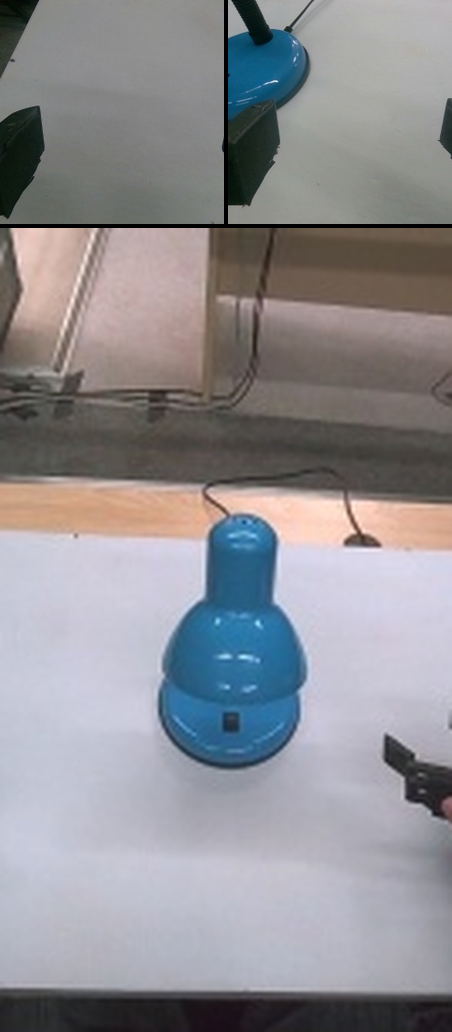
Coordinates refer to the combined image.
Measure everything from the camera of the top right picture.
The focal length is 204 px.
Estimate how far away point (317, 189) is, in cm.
14.6
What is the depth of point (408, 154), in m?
0.153
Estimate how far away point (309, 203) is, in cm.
14.0
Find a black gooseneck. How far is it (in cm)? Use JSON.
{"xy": [250, 22], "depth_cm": 21.7}
